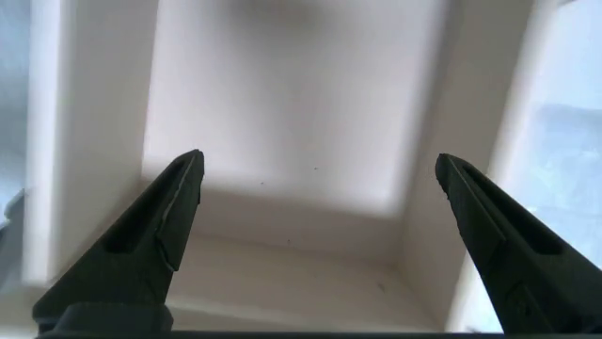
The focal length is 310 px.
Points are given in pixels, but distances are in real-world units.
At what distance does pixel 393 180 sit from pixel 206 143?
0.215 meters

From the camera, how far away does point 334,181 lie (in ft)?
1.189

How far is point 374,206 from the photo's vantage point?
1.208 ft

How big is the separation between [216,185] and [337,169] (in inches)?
5.49

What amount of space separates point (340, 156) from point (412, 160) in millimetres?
80

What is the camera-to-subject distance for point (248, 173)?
353 millimetres

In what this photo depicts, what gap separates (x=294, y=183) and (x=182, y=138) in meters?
0.135

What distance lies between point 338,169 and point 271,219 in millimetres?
99

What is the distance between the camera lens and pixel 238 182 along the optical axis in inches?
13.97

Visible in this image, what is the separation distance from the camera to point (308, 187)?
364 millimetres

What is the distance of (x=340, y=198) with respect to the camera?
0.366 meters

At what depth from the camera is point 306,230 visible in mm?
368

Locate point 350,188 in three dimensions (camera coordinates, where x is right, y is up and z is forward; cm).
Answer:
(6.0, -2.5, 36.4)

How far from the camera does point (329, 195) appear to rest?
366mm

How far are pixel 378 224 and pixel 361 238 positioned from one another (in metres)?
0.027

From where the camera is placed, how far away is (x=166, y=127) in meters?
0.337

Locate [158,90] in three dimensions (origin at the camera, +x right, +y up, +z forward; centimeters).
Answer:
(-15.1, 8.2, 32.8)

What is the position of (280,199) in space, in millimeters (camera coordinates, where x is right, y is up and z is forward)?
(-23, -37, 366)
